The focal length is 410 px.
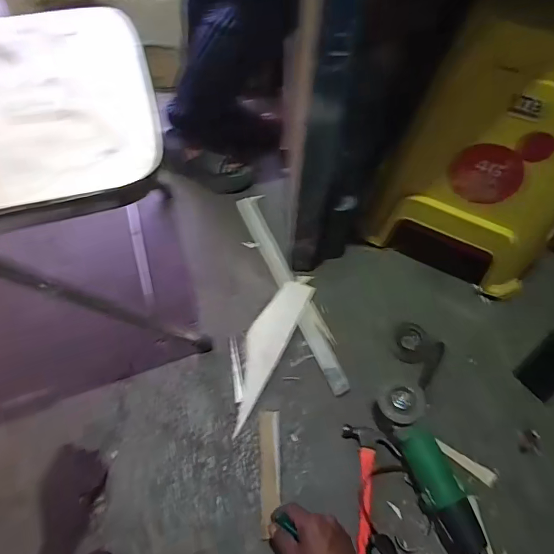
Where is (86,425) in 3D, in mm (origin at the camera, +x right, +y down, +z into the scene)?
(-328, 255, 700)

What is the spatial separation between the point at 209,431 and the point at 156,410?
0.100m

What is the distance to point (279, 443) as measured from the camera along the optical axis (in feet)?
2.283

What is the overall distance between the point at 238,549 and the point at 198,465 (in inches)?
5.50

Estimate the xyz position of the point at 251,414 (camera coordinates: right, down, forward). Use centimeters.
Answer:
(-4.6, 24.6, 72.7)

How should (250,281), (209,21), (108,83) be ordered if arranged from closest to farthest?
(108,83) → (209,21) → (250,281)

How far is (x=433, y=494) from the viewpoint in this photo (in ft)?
2.062

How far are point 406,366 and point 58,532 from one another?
0.656 meters

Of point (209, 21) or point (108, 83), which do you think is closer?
point (108, 83)

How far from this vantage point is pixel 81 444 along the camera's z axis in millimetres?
685

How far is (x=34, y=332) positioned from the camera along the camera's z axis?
74.6cm

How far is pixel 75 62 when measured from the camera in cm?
52.3

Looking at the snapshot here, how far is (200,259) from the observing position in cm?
88.9

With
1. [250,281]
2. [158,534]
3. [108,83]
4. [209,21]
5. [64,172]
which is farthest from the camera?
[250,281]

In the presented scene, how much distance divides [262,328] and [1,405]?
474mm

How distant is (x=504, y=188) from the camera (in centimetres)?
70.2

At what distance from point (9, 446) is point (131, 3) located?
3.893 feet

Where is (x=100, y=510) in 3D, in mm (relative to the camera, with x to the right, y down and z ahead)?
(-279, 368, 642)

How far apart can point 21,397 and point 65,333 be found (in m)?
0.127

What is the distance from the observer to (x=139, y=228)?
0.752 metres

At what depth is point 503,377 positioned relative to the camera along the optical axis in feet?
2.600

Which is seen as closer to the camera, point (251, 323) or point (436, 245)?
point (251, 323)
